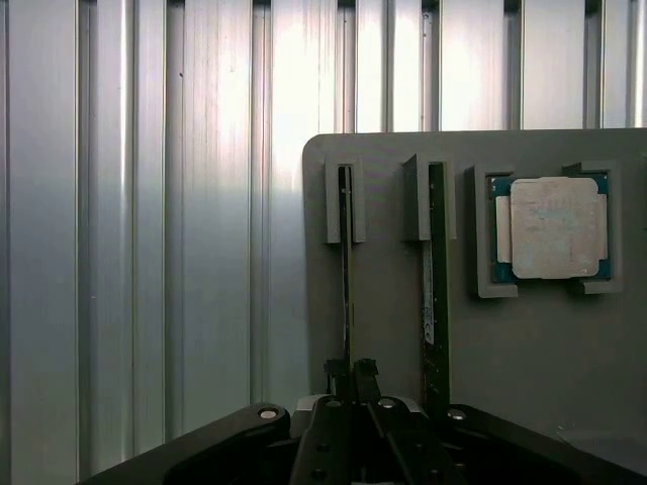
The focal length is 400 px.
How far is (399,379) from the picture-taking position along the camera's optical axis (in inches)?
7.07

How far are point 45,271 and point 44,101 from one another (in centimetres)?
7.8

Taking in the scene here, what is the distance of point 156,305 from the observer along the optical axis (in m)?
0.184

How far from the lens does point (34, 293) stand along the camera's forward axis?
0.182 m

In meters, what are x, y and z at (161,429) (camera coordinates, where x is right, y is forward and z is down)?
(-0.075, 0.184, 0.085)

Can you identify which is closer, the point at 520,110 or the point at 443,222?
the point at 443,222

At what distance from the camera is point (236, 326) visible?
7.26 inches

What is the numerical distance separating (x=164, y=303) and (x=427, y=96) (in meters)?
0.157

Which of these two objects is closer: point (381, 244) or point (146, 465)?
point (146, 465)

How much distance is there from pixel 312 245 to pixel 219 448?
0.106 m

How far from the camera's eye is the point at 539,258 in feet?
0.551

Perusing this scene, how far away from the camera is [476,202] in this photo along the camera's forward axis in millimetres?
170

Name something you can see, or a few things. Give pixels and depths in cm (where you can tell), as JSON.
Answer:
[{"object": "ram", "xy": [348, 264]}, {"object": "grey holder", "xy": [527, 344], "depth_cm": 18.1}]

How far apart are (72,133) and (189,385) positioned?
0.422ft

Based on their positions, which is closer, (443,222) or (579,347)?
(443,222)

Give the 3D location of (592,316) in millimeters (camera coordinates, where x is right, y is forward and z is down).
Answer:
(125, 182, 32)

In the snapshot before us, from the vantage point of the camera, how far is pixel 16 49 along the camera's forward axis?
18.2cm

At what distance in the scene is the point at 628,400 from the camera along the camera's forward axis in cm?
18.3
